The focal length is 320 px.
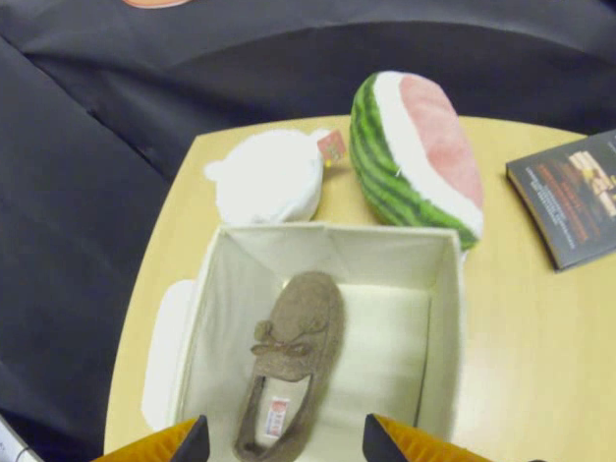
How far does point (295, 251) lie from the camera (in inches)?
11.59

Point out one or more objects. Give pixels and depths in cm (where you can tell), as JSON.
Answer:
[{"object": "watermelon-slice plush", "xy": [418, 158], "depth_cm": 30.3}, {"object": "white fabric storage box", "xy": [443, 336]}, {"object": "round wooden table", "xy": [540, 365], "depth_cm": 26.1}, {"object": "white plush", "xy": [267, 178], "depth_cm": 37.7}]

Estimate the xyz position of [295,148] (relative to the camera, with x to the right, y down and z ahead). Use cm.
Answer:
(-1.5, -12.3, 40.0)

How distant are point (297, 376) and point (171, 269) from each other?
297mm

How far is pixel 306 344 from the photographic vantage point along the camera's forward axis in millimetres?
285

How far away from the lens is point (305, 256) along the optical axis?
0.302m

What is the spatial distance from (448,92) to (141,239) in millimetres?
892

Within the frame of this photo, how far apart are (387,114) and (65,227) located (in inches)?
30.14

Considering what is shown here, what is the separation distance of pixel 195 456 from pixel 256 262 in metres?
0.233

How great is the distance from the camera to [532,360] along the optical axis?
0.268 metres

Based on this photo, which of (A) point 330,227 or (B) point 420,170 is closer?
(A) point 330,227

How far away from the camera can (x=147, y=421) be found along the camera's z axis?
318 mm

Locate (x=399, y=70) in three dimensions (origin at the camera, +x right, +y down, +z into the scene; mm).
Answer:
(171, -358, 507)

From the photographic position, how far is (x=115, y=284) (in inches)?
30.75

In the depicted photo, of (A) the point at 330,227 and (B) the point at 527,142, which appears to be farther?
(B) the point at 527,142

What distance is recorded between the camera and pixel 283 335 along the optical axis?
0.300 metres

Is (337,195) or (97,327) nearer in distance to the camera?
(337,195)

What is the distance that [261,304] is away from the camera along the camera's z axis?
0.324 metres
